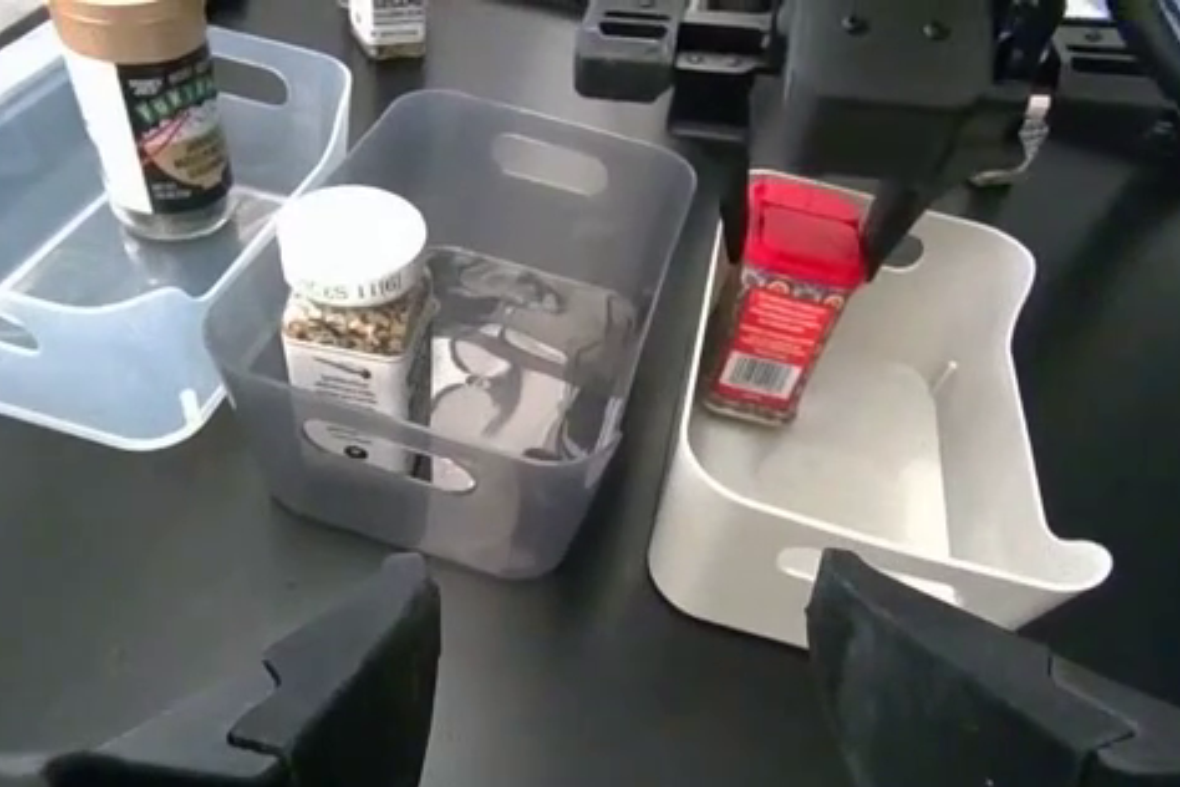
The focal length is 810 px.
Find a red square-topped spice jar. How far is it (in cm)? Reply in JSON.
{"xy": [777, 315], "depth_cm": 32.4}
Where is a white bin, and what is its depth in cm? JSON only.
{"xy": [989, 539], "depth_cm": 31.6}
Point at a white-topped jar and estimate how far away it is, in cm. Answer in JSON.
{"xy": [354, 297], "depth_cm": 24.7}
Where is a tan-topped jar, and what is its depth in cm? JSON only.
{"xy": [143, 100], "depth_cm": 34.6}
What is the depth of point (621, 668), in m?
0.30
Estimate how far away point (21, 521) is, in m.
0.31
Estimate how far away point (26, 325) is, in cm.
27.8
